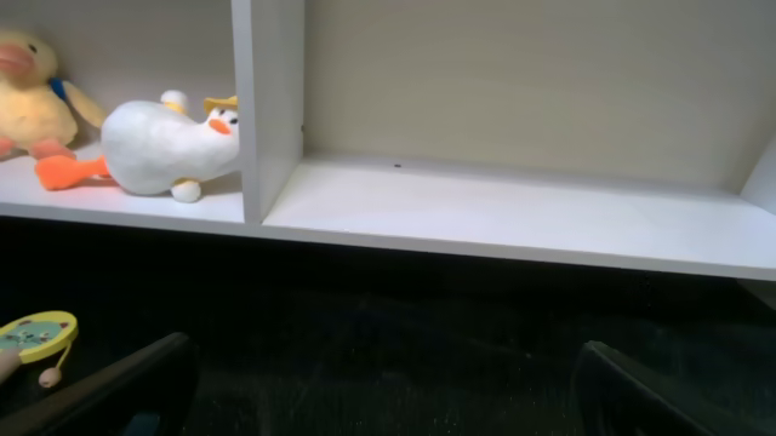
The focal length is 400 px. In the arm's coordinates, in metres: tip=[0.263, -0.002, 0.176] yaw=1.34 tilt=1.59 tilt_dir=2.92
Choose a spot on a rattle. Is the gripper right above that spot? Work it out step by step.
Rattle: pixel (35, 336)
Where the gripper would land: below the image
Error right in the image ≈ -0.244 m
Error up in the image ≈ 0.135 m
Image right, in the arm's axes = (cos(yaw), sin(yaw)) = (cos(1.34), sin(1.34)) = (0.229, 0.973)
Image up, in the arm's axes = (-sin(yaw), cos(yaw)) = (-0.973, 0.229)
Move = error right × image right + error up × image up = -0.244 × (0.229, 0.973) + 0.135 × (-0.973, 0.229) = (-0.187, -0.206) m
Target = tip + move = (0.263, -0.002) + (-0.187, -0.206) = (0.076, -0.208) m
Distance to move = √((-0.187)² + (-0.206)²) = 0.278 m
Lined up (within 0.02 m)? 0.278 ≥ 0.02, so no
